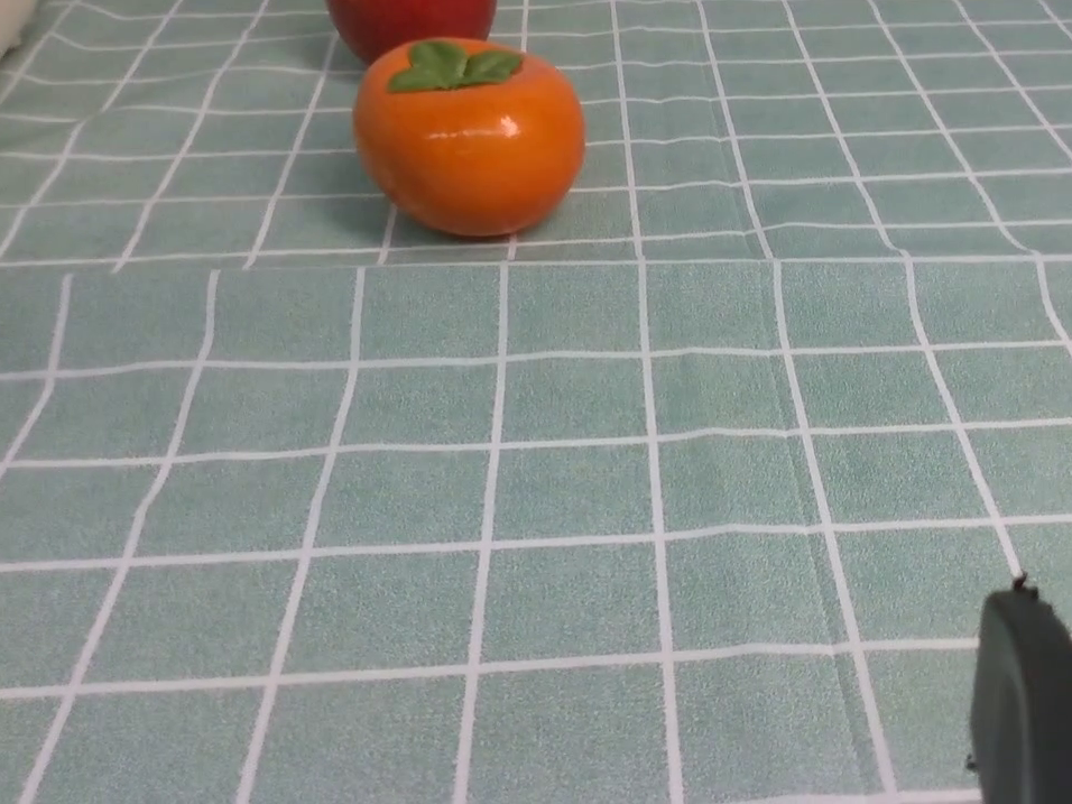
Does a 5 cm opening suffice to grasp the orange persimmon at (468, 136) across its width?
nope
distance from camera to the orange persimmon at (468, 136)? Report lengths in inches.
13.8 in
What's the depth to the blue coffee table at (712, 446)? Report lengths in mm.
307 mm
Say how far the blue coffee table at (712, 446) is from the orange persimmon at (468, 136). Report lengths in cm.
14.1 cm
